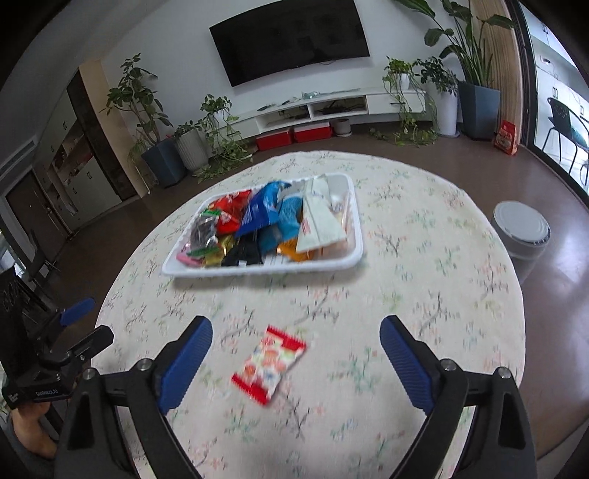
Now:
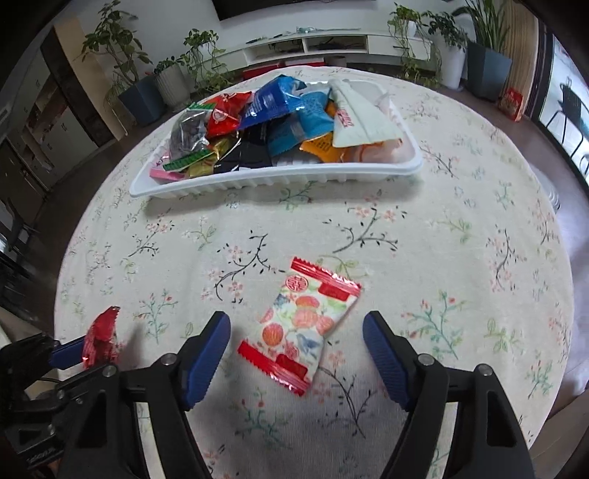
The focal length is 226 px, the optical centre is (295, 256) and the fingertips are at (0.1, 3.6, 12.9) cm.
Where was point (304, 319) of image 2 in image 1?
[268, 361]
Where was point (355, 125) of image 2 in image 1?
[312, 232]
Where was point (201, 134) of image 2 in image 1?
[212, 233]
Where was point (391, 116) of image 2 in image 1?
[348, 213]
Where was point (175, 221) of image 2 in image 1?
[196, 295]
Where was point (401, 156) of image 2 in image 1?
[347, 252]
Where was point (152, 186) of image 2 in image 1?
[179, 269]
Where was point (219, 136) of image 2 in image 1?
[226, 233]
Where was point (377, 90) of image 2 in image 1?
[346, 183]
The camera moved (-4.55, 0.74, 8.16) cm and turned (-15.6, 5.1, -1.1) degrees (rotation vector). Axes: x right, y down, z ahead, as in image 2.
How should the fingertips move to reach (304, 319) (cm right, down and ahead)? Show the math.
Match in image 1: (268, 361)
Lens distortion: small
Corrected for the turn = (268, 361) rotated by (15.6, -5.1, 1.1) degrees = (249, 293)
Shift in x = 249 - 304 = -55 px
Pixels from centre = 249 - 295 = -46 px
Depth = (focal length · move right - pixels from centre · move ahead) / shift = (226 · (-4.55) - (-46) · 8.16) / (-55) = (-1028.3 - (-375.36)) / (-55) = -652.94 / (-55) = 11.9 cm
Right of the camera = (x - centre x) · depth / focal length = (304 - 295) · 11.9 / 226 = 0.5 cm
Down from the camera = (y - centre y) · depth / focal length = (319 - 256) · 11.9 / 226 = 3.3 cm
Offset = (right, down, depth) - fingertips = (0.5, 3.3, 11.9) - (0.1, 3.6, 12.9) = (0.4, -0.3, -1.0) cm
Between the fingers? yes
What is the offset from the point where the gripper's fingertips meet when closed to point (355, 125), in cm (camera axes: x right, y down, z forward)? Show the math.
Match in image 1: (312, 232)
Lens distortion: too large to triangulate
Depth by eye ≈ 14.1 cm
Right of the camera ≈ 4.4 cm
Down from the camera ≈ -9.5 cm
Offset = (right, down, depth) - fingertips = (4.4, -9.5, 14.1) - (0.1, 3.6, 12.9) = (4.3, -13.1, 1.2) cm
Between the fingers? no
